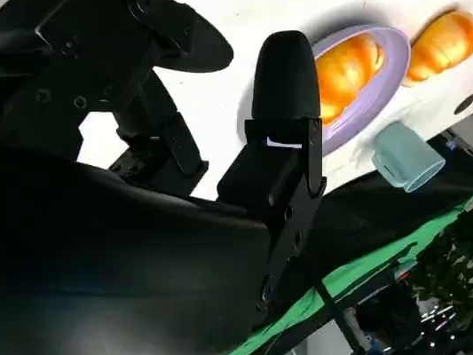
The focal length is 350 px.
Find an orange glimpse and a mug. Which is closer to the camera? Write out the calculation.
Orange glimpse: pixel (348, 66), depth ≈ 29.6 cm
Mug: pixel (406, 161), depth ≈ 52.3 cm
Depths: 29.6 < 52.3
Answer: orange glimpse
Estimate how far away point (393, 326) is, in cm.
332.5
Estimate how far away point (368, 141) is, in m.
0.56
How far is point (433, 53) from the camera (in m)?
0.38
